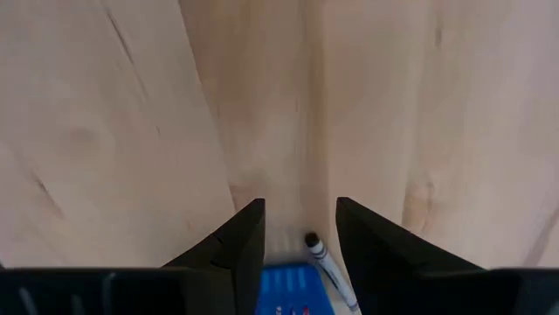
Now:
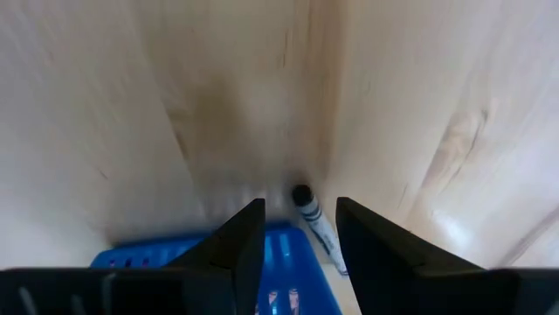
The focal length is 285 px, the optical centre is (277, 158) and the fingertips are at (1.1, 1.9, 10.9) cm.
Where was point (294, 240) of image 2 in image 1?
[308, 274]
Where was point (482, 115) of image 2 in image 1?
[428, 186]
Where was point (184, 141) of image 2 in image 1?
[237, 202]
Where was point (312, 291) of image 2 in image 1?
[321, 313]
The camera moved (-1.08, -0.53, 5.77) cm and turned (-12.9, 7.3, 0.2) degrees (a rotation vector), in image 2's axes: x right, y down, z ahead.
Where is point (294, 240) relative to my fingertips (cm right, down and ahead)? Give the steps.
Same point in image 1: (308, 274)
Lens distortion: small
Without the rotation = (308, 274) rotated by (12.9, -7.3, -0.2) degrees = (271, 204)
Disparity in y = 204 - 240 = -36 px
Pixels from centre = 204 - 158 = 46 px
Depth = (focal length * move down - pixels from centre * move ahead) / disparity = (285 * (-0.53) - 46 * 5.77) / (-36) = (-151.05 - 265.42) / (-36) = -416.47 / (-36) = 11.6 cm
Right of the camera = (x - centre x) * depth / focal length = (294 - 277) * 11.6 / 285 = 0.7 cm
Down from the camera = (y - centre y) * depth / focal length = (240 - 158) * 11.6 / 285 = 3.3 cm
From the fingertips = (right, down, depth) - fingertips = (0.7, 3.3, 11.6) - (1.1, 1.9, 10.9) = (-0.4, 1.4, 0.7) cm
If I closed now, would that point be between the fingertips? maybe
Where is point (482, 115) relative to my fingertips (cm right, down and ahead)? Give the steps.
Same point in image 1: (428, 186)
Lens distortion: small
Without the rotation = (428, 186) rotated by (12.9, -7.3, -0.2) degrees = (385, 121)
Disparity in x = 385 - 482 = -97 px
Pixels from centre = 385 - 277 = 108 px
Depth = (focal length * move right - pixels from centre * move ahead) / disparity = (285 * (-1.08) - 108 * 5.77) / (-97) = (-307.8 - 623.16) / (-97) = -930.96 / (-97) = 9.6 cm
Right of the camera = (x - centre x) * depth / focal length = (482 - 277) * 9.6 / 285 = 6.9 cm
Down from the camera = (y - centre y) * depth / focal length = (115 - 158) * 9.6 / 285 = -1.4 cm
From the fingertips = (right, down, depth) - fingertips = (6.9, -1.4, 9.6) - (1.1, 1.9, 10.9) = (5.8, -3.3, -1.3) cm
If I closed now, would that point be between the fingertips? no
